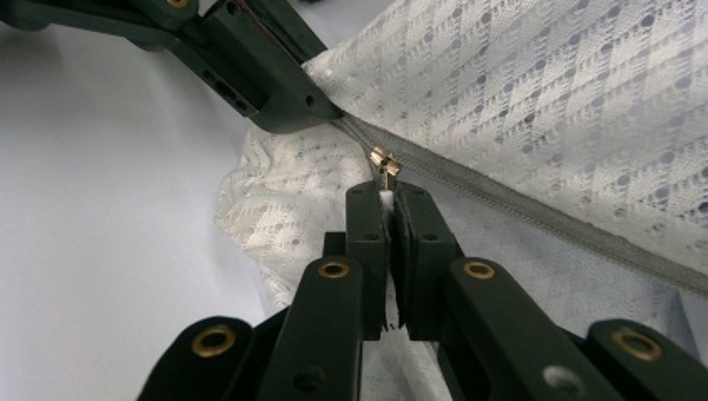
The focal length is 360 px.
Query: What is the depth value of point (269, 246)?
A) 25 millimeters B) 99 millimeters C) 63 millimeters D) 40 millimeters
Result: B
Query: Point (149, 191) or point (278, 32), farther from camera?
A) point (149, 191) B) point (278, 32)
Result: A
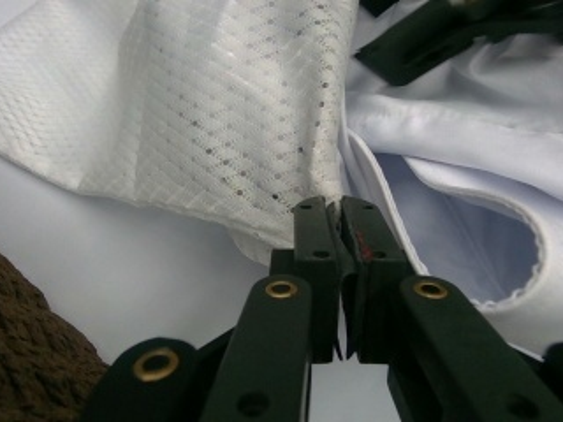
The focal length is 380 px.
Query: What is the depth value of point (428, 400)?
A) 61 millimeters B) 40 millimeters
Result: A
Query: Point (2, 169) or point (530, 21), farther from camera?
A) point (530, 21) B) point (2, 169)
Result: B
